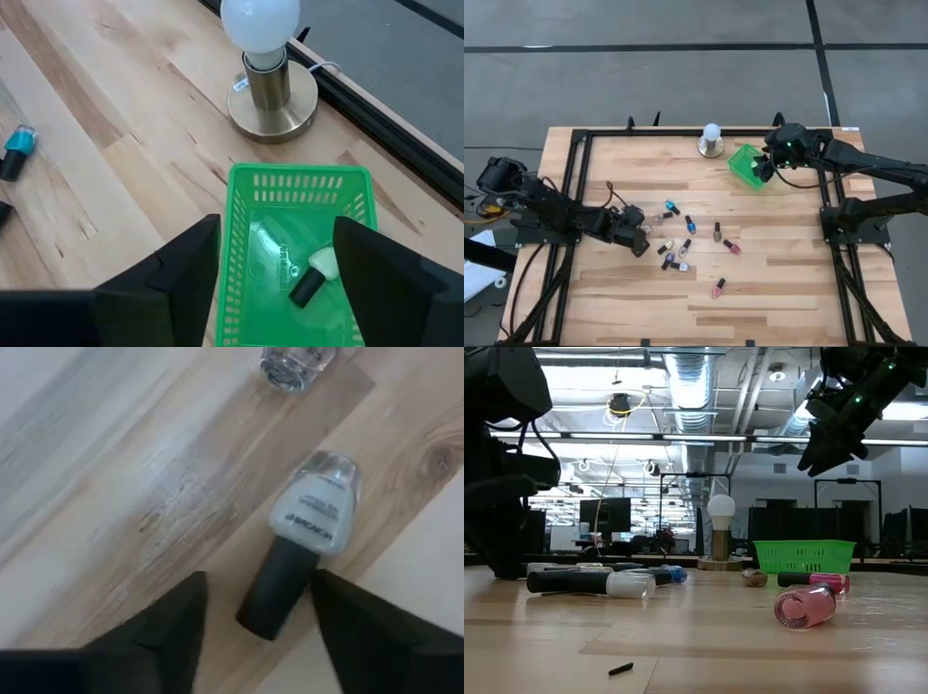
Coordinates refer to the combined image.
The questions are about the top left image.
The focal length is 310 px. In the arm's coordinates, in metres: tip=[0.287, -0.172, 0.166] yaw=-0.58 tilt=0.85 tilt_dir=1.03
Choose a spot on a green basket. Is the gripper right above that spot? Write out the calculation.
Green basket: pixel (248, 188)
Spot straight below the gripper: (270, 293)
Gap right in the picture ~ -0.016 m
Gap up in the picture ~ 0.085 m
Picture right, in the arm's axes = (cos(yaw), sin(yaw)) = (cos(-0.58), sin(-0.58)) = (0.836, -0.548)
Picture up, in the arm's axes = (-sin(yaw), cos(yaw)) = (0.548, 0.836)
Move = gap right * picture right + gap up * picture up = -0.016 * (0.836, -0.548) + 0.085 * (0.548, 0.836) = (0.033, 0.080) m
Goal = tip + move = (0.287, -0.172) + (0.033, 0.080) = (0.320, -0.092) m
Length of the move = sqrt(0.033**2 + 0.080**2) = 0.087 m
Lined up (within 0.02 m)? 0.087 >= 0.02, so no
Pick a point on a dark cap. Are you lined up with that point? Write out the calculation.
Dark cap: pixel (311, 273)
Spot straight below the gripper: (270, 293)
Gap right in the picture ~ 0.034 m
Gap up in the picture ~ 0.015 m
Picture right, in the arm's axes = (cos(yaw), sin(yaw)) = (cos(-0.58), sin(-0.58)) = (0.836, -0.548)
Picture up, in the arm's axes = (-sin(yaw), cos(yaw)) = (0.548, 0.836)
Move = gap right * picture right + gap up * picture up = 0.034 * (0.836, -0.548) + 0.015 * (0.548, 0.836) = (0.037, -0.006) m
Goal = tip + move = (0.287, -0.172) + (0.037, -0.006) = (0.324, -0.178) m
Length of the move = sqrt(0.037**2 + (-0.006)**2) = 0.037 m
Lined up (within 0.02 m)? 0.037 >= 0.02, so no
